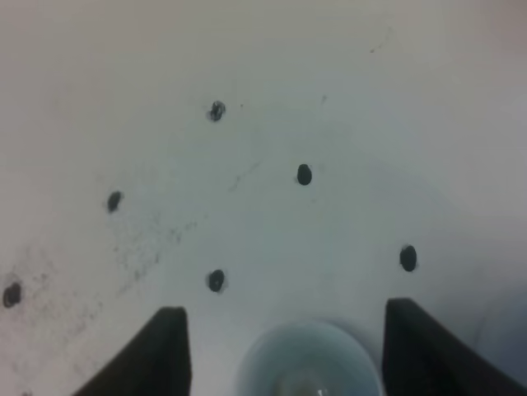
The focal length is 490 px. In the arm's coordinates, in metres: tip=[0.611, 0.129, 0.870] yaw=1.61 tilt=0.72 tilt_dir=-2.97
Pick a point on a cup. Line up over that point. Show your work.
Cup: at (309, 363)
Spot straight below the gripper: (297, 346)
Gap right in the picture ~ 0.004 m
Gap up in the picture ~ -0.006 m
Picture right, in the arm's axes = (cos(yaw), sin(yaw)) = (cos(1.61), sin(1.61)) = (-0.039, 0.999)
Picture up, in the arm's axes = (-sin(yaw), cos(yaw)) = (-0.999, -0.039)
Move = gap right * picture right + gap up * picture up = 0.004 * (-0.039, 0.999) + (-0.006) * (-0.999, -0.039) = (0.006, 0.004) m
Goal = tip + move = (0.611, 0.129) + (0.006, 0.004) = (0.617, 0.133) m
Distance to move = sqrt(0.006**2 + 0.004**2) = 0.007 m
Lined up before the move (within 0.02 m)? 0.007 < 0.02, so yes
